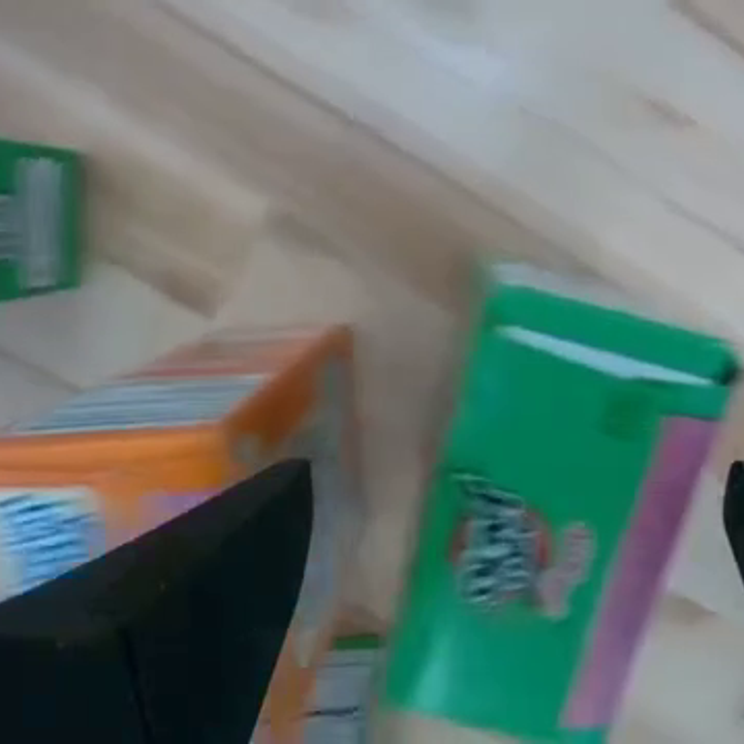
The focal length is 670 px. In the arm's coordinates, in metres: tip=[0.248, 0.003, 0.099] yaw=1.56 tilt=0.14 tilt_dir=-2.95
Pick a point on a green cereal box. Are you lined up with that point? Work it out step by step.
Green cereal box: pixel (567, 515)
Spot straight below the gripper: (525, 488)
Gap right in the picture ≈ 0.006 m
Gap up in the picture ≈ -0.003 m
Picture right, in the arm's axes = (cos(yaw), sin(yaw)) = (cos(1.56), sin(1.56)) = (0.011, 1.000)
Picture up, in the arm's axes = (-sin(yaw), cos(yaw)) = (-1.000, 0.011)
Move = gap right × picture right + gap up × picture up = 0.006 × (0.011, 1.000) + (-0.003) × (-1.000, 0.011) = (0.003, 0.006) m
New position = tip + move = (0.248, 0.003) + (0.003, 0.006) = (0.251, 0.009) m
Length of the move = √(0.003² + 0.006²) = 0.007 m
Lined up (within 0.02 m)? 0.007 < 0.02, so yes
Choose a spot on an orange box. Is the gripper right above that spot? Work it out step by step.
Orange box: pixel (156, 466)
Spot straight below the gripper: (525, 488)
Gap right in the picture ≈ -0.059 m
Gap up in the picture ≈ 0.004 m
Picture right, in the arm's axes = (cos(yaw), sin(yaw)) = (cos(1.56), sin(1.56)) = (0.011, 1.000)
Picture up, in the arm's axes = (-sin(yaw), cos(yaw)) = (-1.000, 0.011)
Move = gap right × picture right + gap up × picture up = -0.059 × (0.011, 1.000) + 0.004 × (-1.000, 0.011) = (-0.005, -0.059) m
New position = tip + move = (0.248, 0.003) + (-0.005, -0.059) = (0.243, -0.056) m
Length of the move = √((-0.005)² + (-0.059)²) = 0.059 m
Lined up (within 0.02 m)? 0.059 ≥ 0.02, so no
